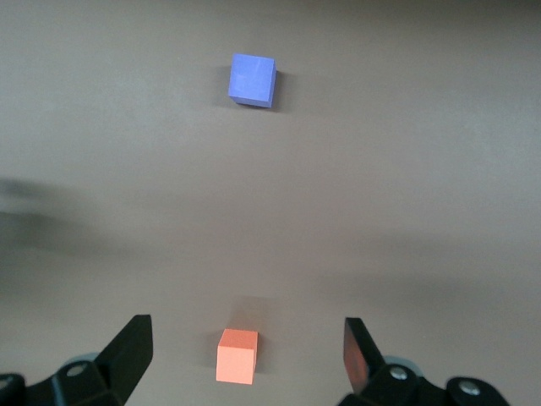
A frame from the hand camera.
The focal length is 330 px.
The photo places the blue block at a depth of 18.4 inches.
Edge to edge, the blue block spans 2.5 inches.
